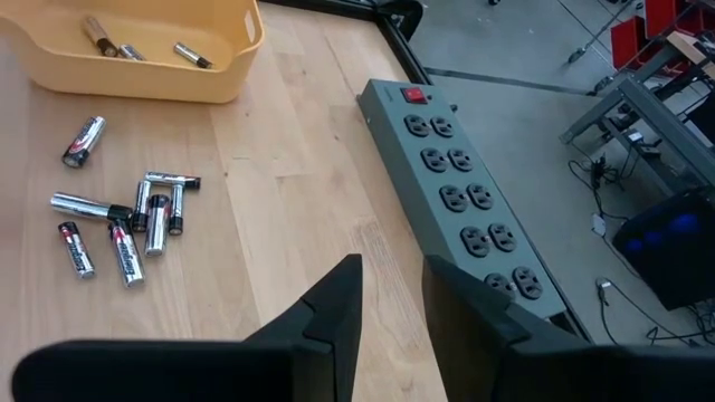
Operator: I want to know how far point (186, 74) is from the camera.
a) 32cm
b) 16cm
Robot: a
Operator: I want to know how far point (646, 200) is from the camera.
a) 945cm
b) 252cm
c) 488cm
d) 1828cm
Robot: b
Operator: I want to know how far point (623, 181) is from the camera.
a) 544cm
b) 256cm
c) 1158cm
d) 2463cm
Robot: b
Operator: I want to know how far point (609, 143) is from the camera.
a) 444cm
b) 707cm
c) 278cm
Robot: c
